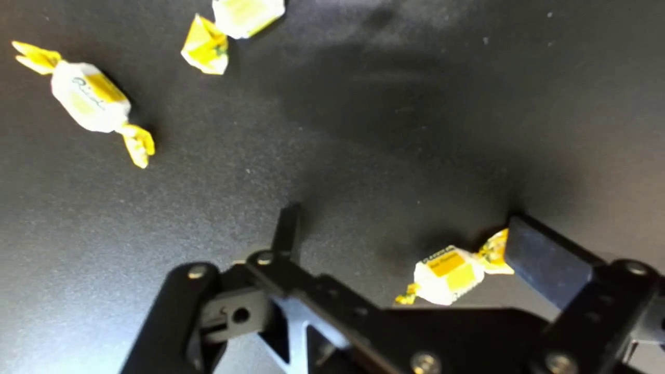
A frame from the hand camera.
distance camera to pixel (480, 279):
15cm
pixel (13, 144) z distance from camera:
16cm
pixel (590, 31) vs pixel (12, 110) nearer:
pixel (590, 31)
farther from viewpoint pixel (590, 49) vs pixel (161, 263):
pixel (161, 263)
